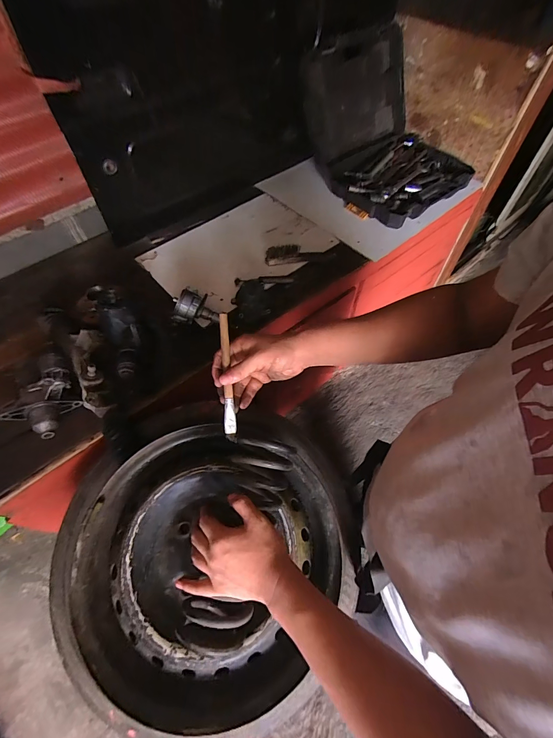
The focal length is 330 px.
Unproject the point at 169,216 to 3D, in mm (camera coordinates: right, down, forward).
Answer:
(-347, -495, 1062)

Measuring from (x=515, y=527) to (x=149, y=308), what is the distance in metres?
0.88

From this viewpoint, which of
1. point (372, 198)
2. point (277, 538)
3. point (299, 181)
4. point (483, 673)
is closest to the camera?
point (483, 673)

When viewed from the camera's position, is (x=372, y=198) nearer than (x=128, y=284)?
No

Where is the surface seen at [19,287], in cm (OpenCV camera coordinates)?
(-70.6, -22.4, 90.1)

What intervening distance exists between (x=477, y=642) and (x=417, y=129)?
152.7 centimetres

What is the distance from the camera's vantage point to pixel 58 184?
86.2cm

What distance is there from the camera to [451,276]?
1729mm

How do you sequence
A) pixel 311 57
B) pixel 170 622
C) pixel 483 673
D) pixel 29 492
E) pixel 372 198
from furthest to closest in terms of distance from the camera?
1. pixel 372 198
2. pixel 311 57
3. pixel 29 492
4. pixel 170 622
5. pixel 483 673

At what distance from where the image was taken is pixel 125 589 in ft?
1.47

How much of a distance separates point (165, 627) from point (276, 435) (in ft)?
1.21

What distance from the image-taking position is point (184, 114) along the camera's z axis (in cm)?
89.1

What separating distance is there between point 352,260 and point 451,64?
2.400ft

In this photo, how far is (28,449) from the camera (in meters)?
0.71

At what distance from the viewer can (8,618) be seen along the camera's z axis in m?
1.13

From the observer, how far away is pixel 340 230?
1055 mm

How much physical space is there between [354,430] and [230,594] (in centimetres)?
108.6

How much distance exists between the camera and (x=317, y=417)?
1.43m

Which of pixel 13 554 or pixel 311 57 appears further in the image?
pixel 13 554

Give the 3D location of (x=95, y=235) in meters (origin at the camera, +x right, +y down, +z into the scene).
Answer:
(-0.566, -0.418, 1.026)

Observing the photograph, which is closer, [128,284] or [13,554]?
[128,284]

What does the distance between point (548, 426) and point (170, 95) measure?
1049 mm

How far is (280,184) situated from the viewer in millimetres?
1173
